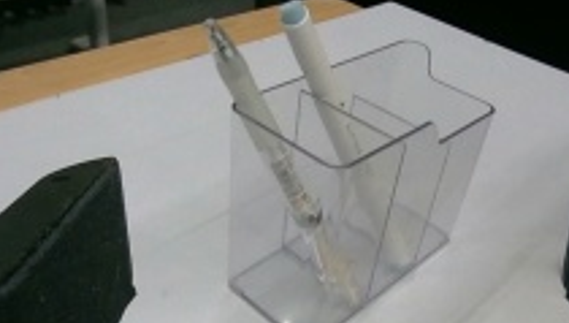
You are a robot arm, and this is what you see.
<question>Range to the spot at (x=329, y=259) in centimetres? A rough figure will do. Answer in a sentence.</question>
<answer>I'd say 24 cm.</answer>
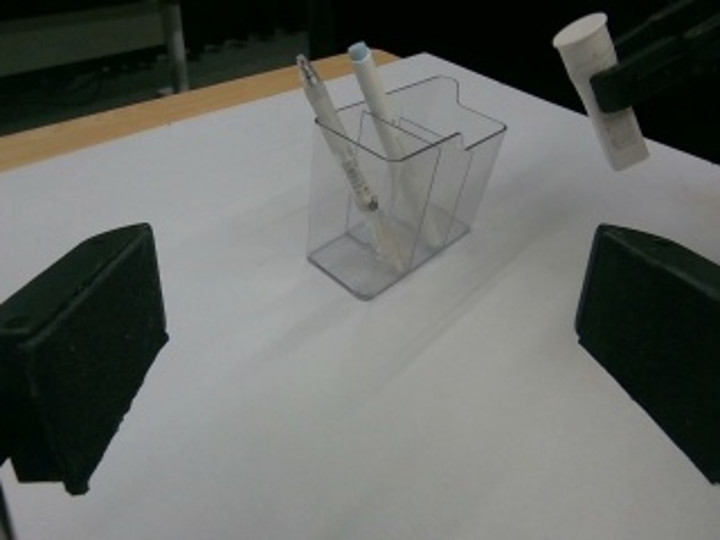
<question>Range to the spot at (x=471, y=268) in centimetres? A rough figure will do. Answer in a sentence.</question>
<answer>I'd say 35 cm.</answer>
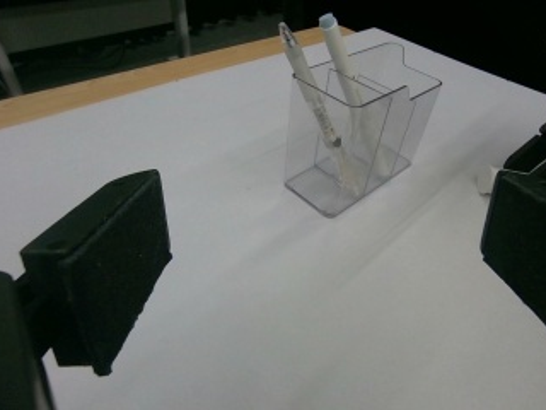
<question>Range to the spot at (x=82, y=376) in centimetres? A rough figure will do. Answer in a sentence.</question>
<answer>I'd say 21 cm.</answer>
